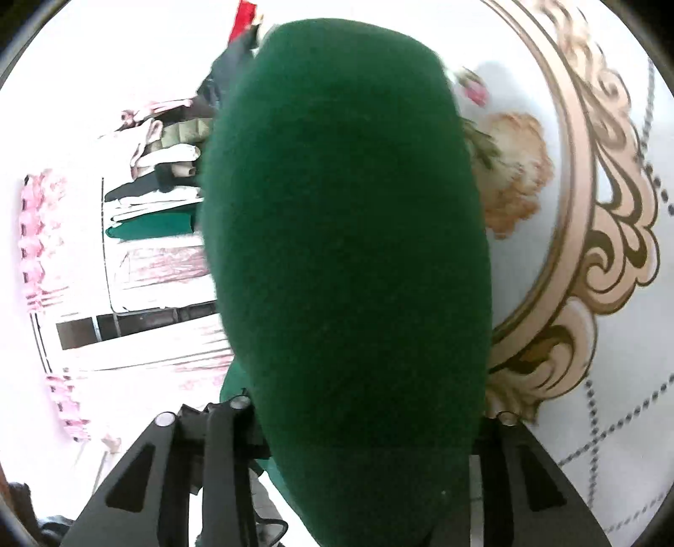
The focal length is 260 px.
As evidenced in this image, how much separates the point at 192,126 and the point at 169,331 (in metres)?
1.677

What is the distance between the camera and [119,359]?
1.667 metres

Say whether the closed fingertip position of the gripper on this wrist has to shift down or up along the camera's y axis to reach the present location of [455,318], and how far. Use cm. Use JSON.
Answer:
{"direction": "up", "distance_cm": 2.8}

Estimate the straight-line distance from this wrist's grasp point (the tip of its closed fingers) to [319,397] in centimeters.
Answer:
7.4

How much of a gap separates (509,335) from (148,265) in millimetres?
2335

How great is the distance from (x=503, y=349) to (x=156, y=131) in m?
2.072

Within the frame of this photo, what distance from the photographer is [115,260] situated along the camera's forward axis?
156.4 centimetres

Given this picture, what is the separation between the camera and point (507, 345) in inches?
4.00

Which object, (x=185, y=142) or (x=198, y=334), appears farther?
(x=198, y=334)

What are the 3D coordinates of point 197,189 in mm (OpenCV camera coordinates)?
(-936, -625, 1475)

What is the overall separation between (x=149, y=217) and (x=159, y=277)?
568mm

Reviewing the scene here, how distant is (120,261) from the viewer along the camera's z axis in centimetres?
159.5

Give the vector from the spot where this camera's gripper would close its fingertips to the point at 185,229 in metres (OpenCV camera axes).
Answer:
(-1.034, -0.400, 1.391)

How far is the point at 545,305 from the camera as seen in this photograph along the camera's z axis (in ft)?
0.269

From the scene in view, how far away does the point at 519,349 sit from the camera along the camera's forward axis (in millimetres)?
95

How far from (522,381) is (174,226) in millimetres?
1897

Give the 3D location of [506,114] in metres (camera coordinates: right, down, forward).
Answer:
(0.074, -0.074, 0.077)

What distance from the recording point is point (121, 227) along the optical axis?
1.350 meters

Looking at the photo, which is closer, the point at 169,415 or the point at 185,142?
the point at 169,415

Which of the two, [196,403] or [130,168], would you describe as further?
[196,403]

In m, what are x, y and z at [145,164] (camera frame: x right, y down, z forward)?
(-1.308, -0.815, 1.276)

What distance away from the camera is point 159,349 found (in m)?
1.845

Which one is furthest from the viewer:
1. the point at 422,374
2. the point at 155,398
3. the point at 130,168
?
the point at 155,398

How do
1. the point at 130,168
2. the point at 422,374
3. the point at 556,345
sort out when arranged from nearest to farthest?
1. the point at 422,374
2. the point at 556,345
3. the point at 130,168

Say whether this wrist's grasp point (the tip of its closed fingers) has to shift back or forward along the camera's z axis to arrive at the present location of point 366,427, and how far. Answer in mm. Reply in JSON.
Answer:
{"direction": "back", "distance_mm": 76}

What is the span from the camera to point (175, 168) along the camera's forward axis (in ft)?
4.551

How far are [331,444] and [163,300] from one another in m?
2.236
